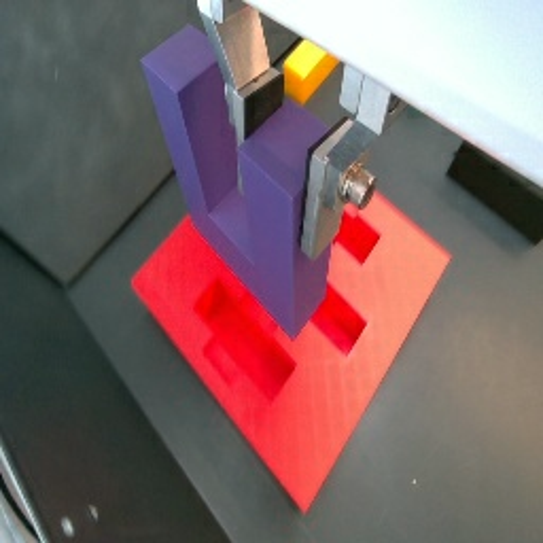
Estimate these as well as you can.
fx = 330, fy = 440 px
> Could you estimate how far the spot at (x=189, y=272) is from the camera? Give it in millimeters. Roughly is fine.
337 mm
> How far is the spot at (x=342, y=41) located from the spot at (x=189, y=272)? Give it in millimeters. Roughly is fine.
278 mm
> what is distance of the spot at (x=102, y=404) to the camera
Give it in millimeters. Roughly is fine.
306 mm
